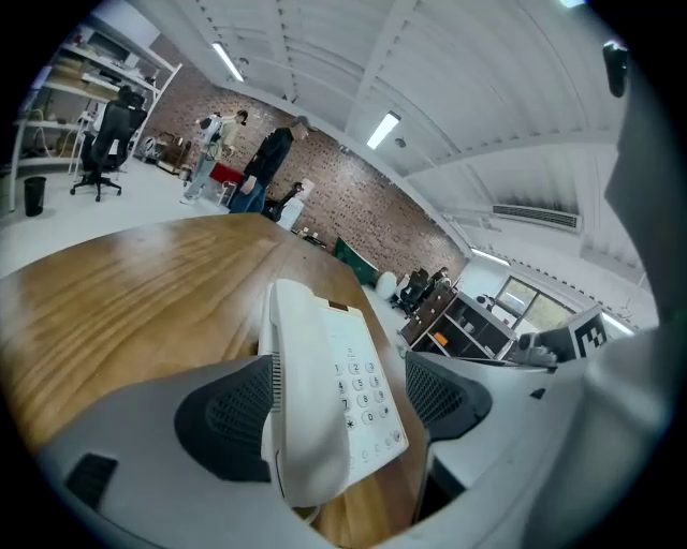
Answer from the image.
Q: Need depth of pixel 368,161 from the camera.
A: 319.1 cm.
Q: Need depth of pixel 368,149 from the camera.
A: 309.2 cm.
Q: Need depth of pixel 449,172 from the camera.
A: 231.8 cm.
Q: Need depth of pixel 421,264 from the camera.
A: 429.2 cm.
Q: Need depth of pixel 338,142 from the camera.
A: 297.1 cm.
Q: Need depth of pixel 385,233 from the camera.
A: 385.3 cm.
